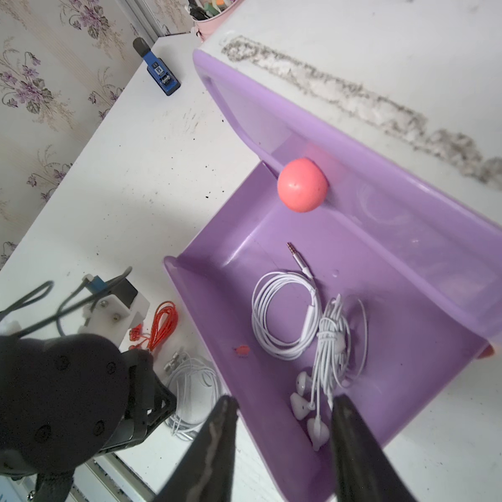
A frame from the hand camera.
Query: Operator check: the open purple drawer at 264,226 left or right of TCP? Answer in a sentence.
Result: With respect to the fingers, the open purple drawer at 264,226 is located on the left.
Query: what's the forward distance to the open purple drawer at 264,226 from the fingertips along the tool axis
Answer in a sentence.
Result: Along the tool axis, the open purple drawer at 264,226 sits beyond the tool tip by 7.3 inches.
